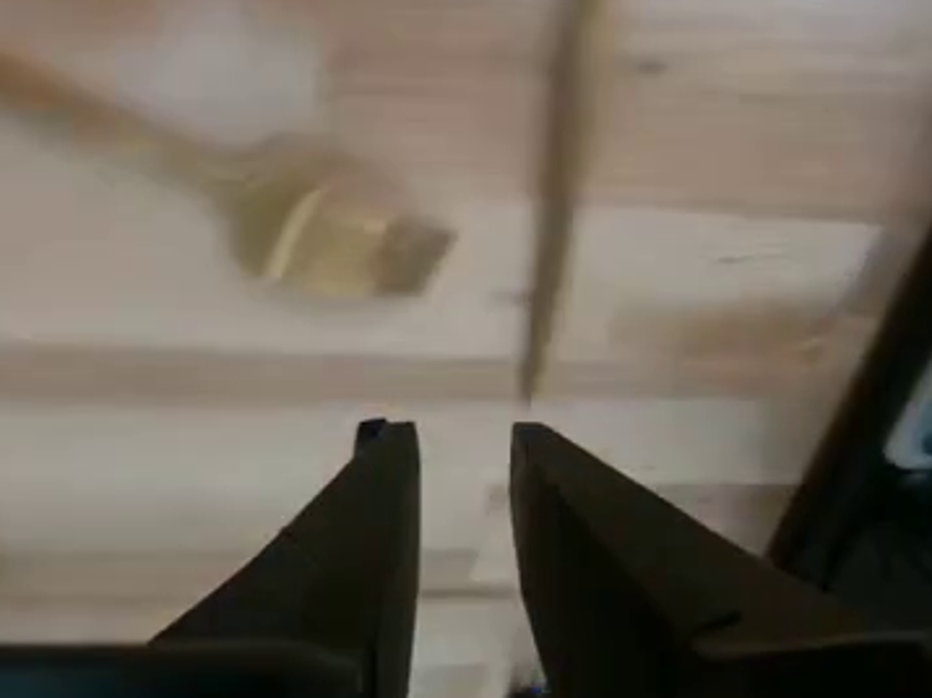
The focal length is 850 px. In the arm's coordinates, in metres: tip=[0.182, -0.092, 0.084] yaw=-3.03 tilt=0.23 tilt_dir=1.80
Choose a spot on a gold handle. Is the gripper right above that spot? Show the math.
Gold handle: pixel (563, 121)
Where the gripper would land: (438, 170)
Offset right in the image ≈ 0.026 m
Offset up in the image ≈ 0.010 m
Image right, in the arm's axes = (cos(yaw), sin(yaw)) = (cos(-3.03), sin(-3.03)) = (-0.994, -0.111)
Image up, in the arm's axes = (-sin(yaw), cos(yaw)) = (0.111, -0.994)
Move = offset right × image right + offset up × image up = 0.026 × (-0.994, -0.111) + 0.010 × (0.111, -0.994) = (-0.025, -0.013) m
New position = tip + move = (0.182, -0.092) + (-0.025, -0.013) = (0.157, -0.105) m
Distance to move = √((-0.025)² + (-0.013)²) = 0.028 m
Lined up (within 0.02 m)? 0.028 ≥ 0.02, so no
